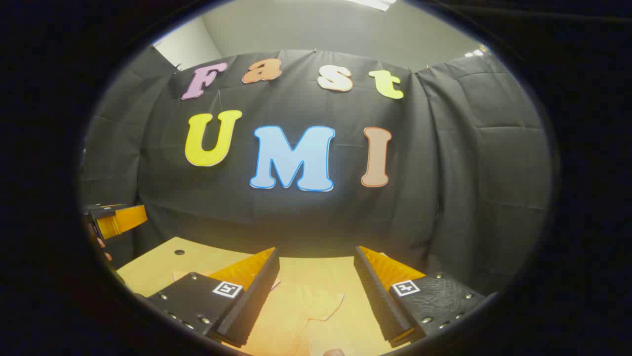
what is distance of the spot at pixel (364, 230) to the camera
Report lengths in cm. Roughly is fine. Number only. 68
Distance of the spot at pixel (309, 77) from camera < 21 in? No.
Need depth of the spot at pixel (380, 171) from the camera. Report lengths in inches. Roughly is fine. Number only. 26
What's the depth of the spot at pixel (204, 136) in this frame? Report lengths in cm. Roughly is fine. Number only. 59
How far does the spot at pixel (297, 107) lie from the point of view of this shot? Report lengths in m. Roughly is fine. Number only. 0.65
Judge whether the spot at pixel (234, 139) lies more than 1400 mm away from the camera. No.
